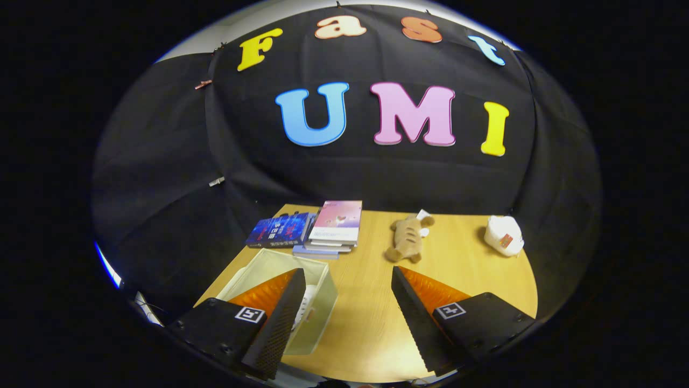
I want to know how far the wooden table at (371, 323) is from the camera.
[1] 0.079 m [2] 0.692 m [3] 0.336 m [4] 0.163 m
3
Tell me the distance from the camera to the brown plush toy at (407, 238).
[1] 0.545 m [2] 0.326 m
1
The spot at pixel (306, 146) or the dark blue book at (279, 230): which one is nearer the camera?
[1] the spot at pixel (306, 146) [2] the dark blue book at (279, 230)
2
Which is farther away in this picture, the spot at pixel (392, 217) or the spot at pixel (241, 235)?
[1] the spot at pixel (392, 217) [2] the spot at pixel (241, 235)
2
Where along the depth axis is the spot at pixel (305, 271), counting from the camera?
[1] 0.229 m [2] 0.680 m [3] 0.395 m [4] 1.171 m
3
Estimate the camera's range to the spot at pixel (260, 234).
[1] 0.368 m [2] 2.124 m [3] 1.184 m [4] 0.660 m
4
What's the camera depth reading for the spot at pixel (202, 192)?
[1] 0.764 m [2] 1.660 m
1
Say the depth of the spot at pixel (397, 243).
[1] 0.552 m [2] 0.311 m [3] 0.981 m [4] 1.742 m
1
